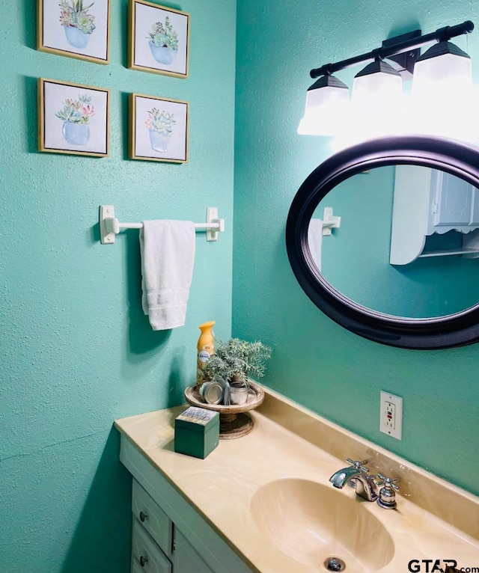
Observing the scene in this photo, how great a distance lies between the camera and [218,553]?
1.15 m

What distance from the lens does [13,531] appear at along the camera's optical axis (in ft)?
4.95

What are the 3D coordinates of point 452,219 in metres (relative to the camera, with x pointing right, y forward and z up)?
(0.49, 1.11, 0.15)

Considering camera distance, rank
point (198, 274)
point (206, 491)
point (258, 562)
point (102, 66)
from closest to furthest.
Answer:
1. point (258, 562)
2. point (206, 491)
3. point (102, 66)
4. point (198, 274)

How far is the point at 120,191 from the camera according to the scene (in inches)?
62.1

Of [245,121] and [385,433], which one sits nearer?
[385,433]

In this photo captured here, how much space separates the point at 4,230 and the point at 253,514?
103 cm

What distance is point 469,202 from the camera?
1.08 metres

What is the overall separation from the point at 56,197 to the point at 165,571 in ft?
3.79

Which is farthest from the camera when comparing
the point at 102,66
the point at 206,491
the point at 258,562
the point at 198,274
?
the point at 198,274

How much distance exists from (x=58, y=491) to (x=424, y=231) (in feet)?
4.46

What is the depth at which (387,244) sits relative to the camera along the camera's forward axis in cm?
125

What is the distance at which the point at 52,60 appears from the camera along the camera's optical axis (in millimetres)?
1413

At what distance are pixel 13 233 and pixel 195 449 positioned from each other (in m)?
0.82

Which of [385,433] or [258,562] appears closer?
[258,562]

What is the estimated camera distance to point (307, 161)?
1.50 metres

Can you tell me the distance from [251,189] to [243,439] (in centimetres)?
86

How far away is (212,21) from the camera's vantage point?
1.70m

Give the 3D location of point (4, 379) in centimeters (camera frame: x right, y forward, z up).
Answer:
(-69, 144, -28)

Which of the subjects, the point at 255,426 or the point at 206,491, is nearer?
the point at 206,491

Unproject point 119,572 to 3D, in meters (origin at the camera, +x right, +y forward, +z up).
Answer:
(-0.43, 1.74, -1.02)

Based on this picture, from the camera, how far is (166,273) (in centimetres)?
159

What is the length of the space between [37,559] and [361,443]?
1.10 metres
